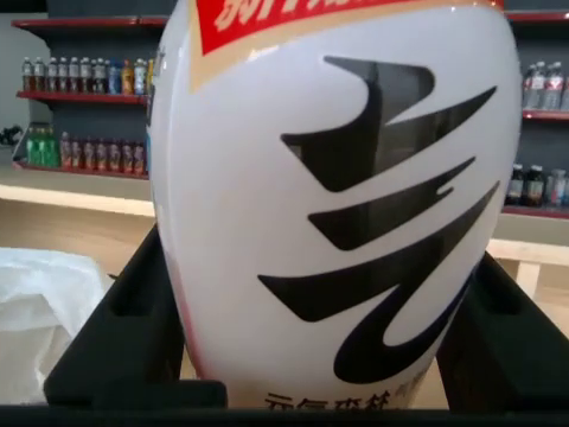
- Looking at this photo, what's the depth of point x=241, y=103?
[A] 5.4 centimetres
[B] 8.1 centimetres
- A
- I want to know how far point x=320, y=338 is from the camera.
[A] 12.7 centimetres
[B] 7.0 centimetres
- B
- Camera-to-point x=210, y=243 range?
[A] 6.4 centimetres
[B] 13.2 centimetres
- A
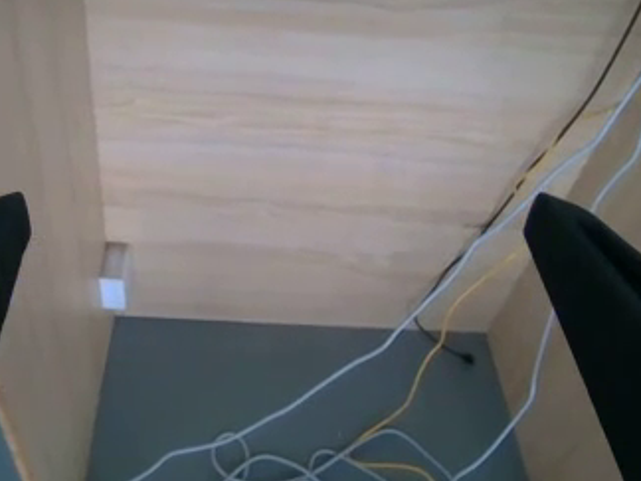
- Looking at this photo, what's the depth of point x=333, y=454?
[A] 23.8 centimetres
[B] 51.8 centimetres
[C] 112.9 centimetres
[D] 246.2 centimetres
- C
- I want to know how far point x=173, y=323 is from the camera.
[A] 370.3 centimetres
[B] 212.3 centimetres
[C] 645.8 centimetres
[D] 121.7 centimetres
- D
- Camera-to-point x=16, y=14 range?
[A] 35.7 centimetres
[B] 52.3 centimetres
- B
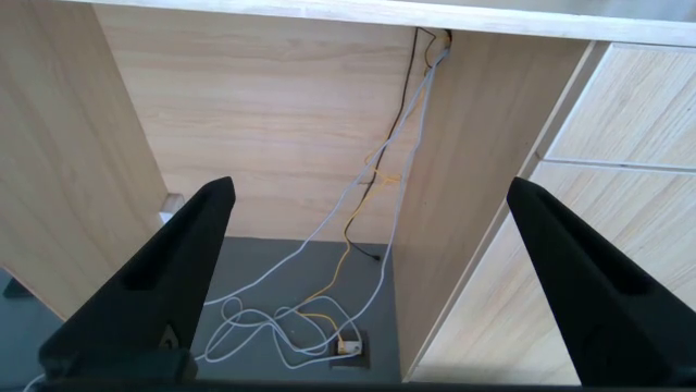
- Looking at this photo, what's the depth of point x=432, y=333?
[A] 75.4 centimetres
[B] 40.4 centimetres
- A
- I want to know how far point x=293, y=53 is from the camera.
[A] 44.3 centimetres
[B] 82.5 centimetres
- B
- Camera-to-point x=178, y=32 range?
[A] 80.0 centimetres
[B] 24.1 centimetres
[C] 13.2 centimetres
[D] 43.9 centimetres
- A
